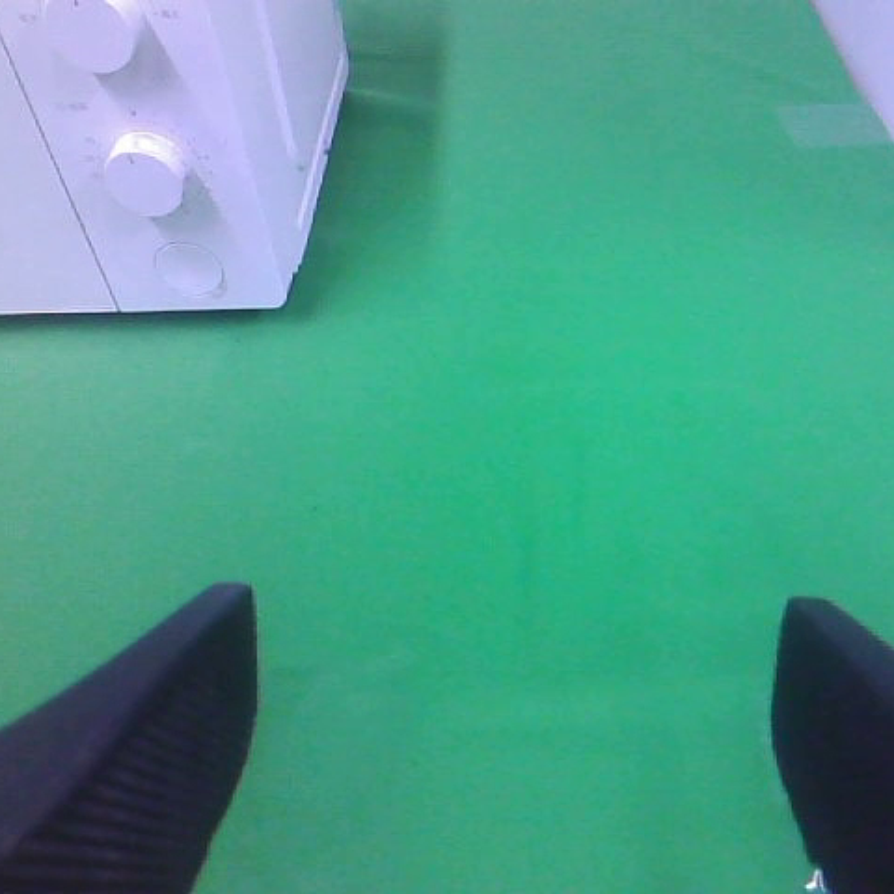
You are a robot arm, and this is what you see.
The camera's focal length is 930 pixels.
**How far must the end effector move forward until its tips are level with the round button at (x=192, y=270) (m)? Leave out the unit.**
0.387

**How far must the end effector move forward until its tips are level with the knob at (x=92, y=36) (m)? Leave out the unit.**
0.316

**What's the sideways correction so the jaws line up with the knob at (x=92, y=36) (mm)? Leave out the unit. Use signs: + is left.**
171

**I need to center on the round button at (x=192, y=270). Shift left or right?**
left

